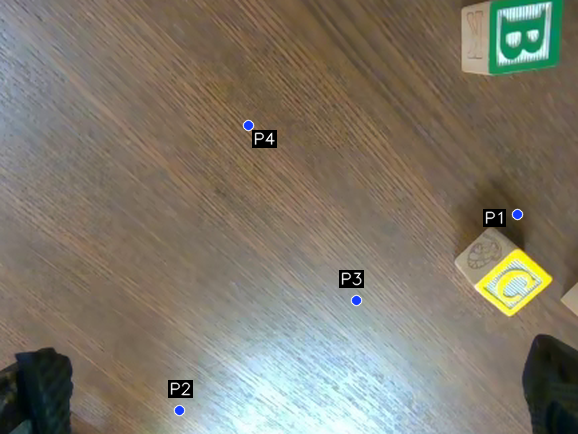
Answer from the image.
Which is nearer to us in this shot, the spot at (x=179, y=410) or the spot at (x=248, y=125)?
The spot at (x=248, y=125).

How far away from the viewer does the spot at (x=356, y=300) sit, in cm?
26.2 cm.

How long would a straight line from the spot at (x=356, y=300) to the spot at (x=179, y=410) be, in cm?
14.3 cm.

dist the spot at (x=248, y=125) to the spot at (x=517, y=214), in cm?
15.7 cm.

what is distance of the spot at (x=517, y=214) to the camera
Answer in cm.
24.3 cm.

